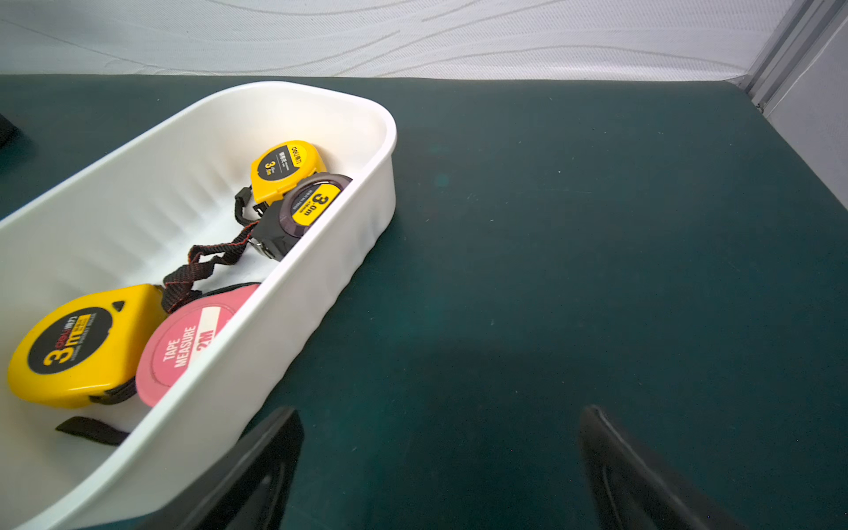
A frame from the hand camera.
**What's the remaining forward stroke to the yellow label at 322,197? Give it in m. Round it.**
around 0.14 meters

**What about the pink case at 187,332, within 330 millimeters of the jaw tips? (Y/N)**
Y

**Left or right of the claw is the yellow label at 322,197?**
left

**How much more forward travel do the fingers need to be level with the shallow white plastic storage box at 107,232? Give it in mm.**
around 124 millimeters

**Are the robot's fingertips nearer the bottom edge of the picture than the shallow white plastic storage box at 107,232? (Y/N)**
Y

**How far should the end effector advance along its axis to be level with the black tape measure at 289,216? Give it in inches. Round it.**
around 5 inches

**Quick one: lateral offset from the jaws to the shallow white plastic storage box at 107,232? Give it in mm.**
left: 222 millimeters

